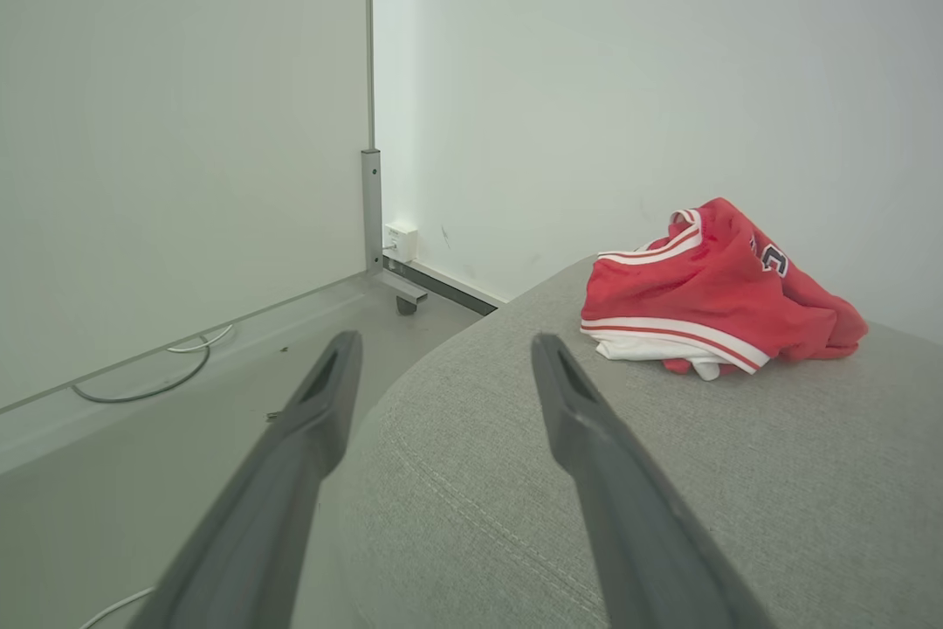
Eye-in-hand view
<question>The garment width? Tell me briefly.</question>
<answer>Somewhere near 18.7 centimeters.</answer>
